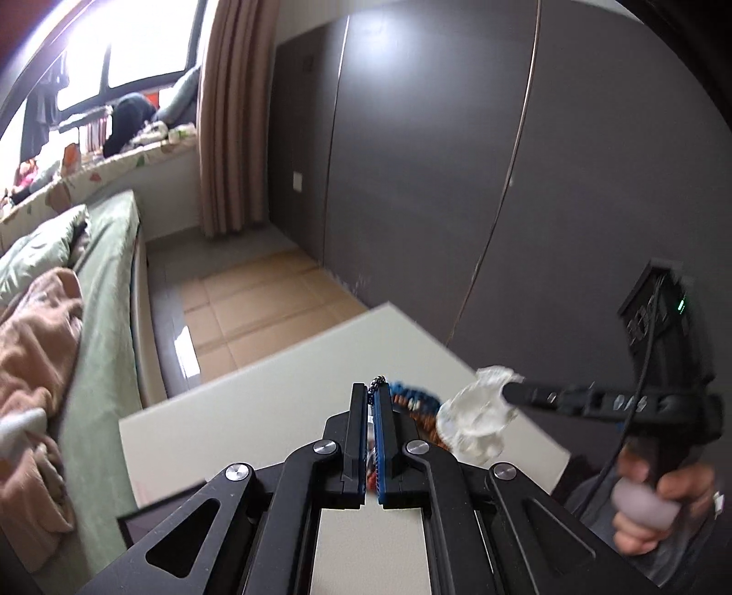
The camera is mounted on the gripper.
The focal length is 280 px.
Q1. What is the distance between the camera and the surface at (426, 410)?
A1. Looks like 298 millimetres.

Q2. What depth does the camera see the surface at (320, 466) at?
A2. Around 74 millimetres.

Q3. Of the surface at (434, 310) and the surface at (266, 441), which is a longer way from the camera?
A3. The surface at (434, 310) is the farther one.

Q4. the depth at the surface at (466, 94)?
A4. 492 millimetres, roughly.

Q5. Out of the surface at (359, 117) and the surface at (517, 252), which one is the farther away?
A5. The surface at (359, 117) is the farther one.

